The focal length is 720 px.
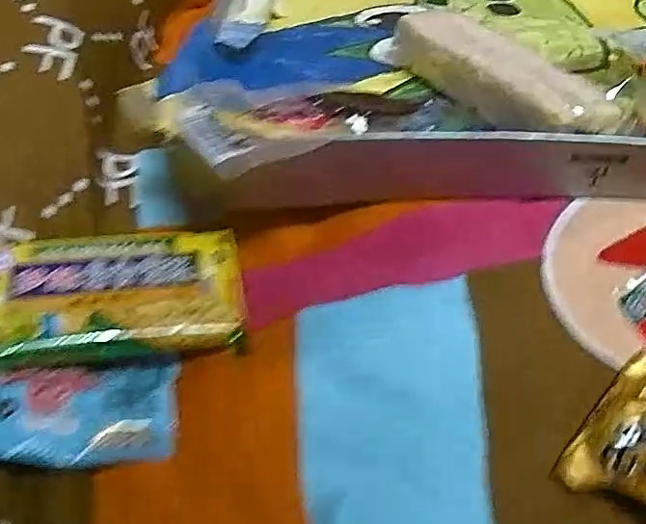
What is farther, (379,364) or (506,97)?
(506,97)

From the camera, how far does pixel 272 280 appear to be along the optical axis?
0.28 meters

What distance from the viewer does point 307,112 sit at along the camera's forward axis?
276 mm

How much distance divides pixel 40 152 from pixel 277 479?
18.5 centimetres

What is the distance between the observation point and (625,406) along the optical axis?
228mm

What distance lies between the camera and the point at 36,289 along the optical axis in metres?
0.24

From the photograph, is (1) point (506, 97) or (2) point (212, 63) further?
(2) point (212, 63)

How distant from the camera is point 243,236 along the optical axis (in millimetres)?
314

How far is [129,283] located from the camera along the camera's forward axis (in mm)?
255

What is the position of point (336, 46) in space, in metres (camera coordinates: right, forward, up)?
(0.003, 0.393, 0.122)

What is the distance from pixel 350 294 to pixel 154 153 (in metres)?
0.14

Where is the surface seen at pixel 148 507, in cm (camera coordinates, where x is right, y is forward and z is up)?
(-5.7, 21.2, -7.3)

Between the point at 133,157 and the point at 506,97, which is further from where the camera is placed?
the point at 133,157

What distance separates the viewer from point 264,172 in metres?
0.28

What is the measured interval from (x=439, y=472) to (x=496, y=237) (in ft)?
0.32

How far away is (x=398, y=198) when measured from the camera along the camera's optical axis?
11.39 inches

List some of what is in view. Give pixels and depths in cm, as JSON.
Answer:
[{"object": "shallow grey tray", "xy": [545, 170], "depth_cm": 27.1}, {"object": "light blue packet", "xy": [48, 415], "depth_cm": 22.1}, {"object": "yellow-green packet", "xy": [101, 295], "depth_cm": 24.8}, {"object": "pale wafer pack", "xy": [487, 73], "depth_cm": 30.5}]

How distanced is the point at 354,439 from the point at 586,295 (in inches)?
4.14
